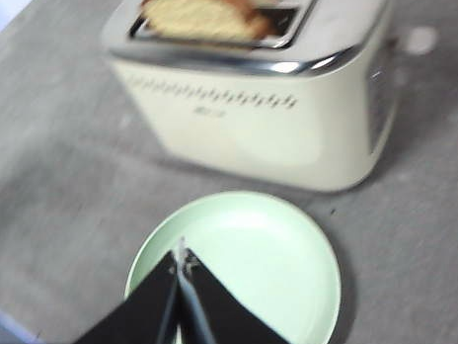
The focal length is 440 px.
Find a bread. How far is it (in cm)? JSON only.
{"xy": [203, 10], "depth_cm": 34.9}
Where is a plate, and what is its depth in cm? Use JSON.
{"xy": [270, 267], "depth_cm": 42.4}
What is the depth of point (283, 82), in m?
0.33
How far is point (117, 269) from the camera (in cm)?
48.6
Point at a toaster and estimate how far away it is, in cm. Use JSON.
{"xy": [270, 119], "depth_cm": 36.9}
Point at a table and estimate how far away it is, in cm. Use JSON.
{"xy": [26, 148], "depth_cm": 66.7}
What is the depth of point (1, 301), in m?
0.52
